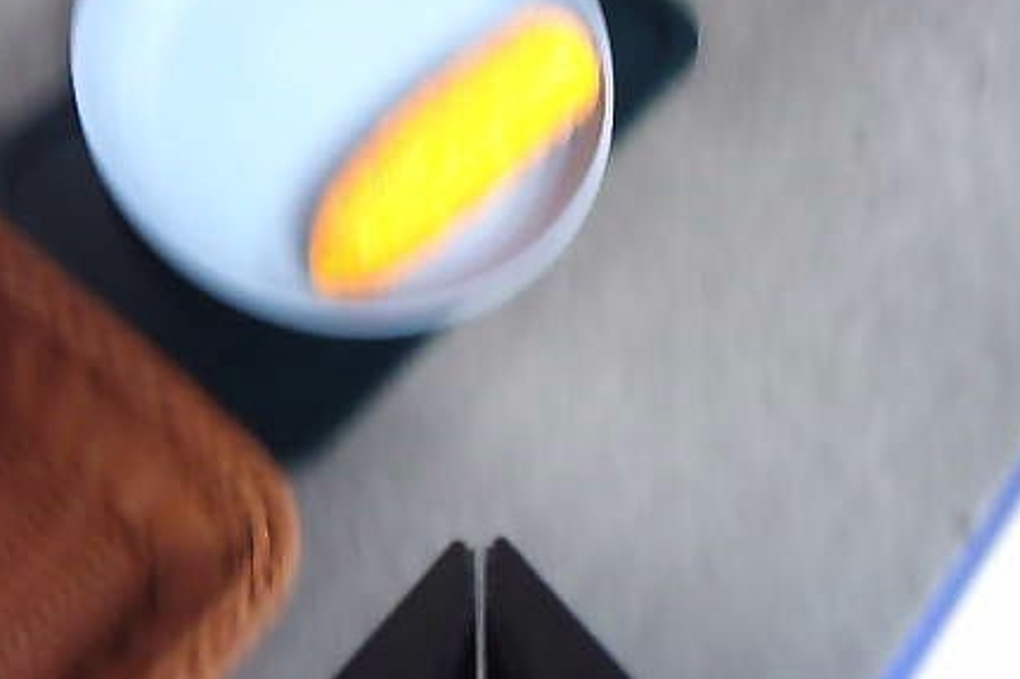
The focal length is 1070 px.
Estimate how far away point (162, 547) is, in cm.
35.2
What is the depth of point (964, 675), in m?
0.41
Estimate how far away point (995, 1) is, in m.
0.51
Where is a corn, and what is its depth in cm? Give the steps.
Location: (514, 95)
Edge pixels: (310, 270), (586, 28)
Apparent size = √((586 - 310)² + (270 - 28)²) = 367 px
Actual size ≈ 14.7 cm
Depth = focal length × actual size / apparent size = 1070 × 14.7 / 367 = 42.9 cm
